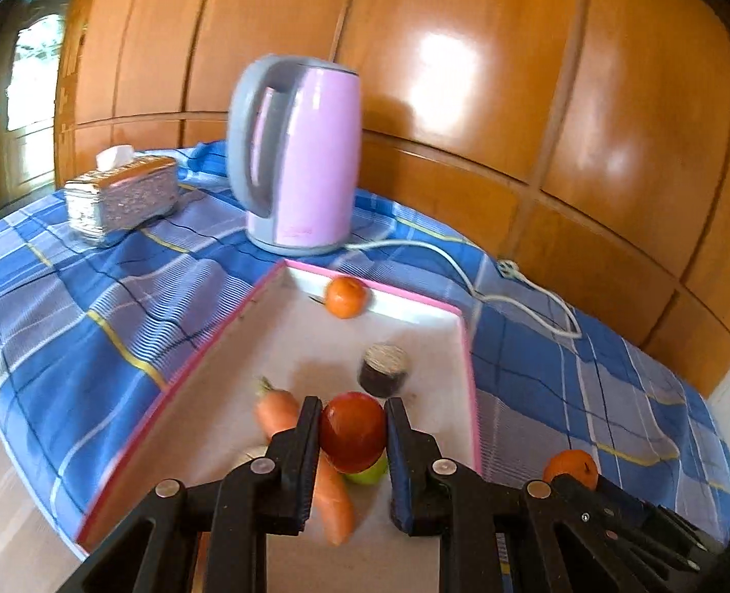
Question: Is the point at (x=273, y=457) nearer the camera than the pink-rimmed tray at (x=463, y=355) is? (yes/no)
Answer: yes

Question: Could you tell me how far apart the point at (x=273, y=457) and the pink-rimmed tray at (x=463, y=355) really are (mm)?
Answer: My estimate is 202 mm.

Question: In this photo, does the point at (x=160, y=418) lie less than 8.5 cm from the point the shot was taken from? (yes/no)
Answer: no

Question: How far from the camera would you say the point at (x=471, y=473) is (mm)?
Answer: Its depth is about 71 mm.

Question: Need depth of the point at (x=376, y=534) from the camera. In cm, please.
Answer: Estimated at 13.8 cm.

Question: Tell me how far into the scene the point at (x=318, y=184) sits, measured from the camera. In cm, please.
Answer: 34.6 cm.

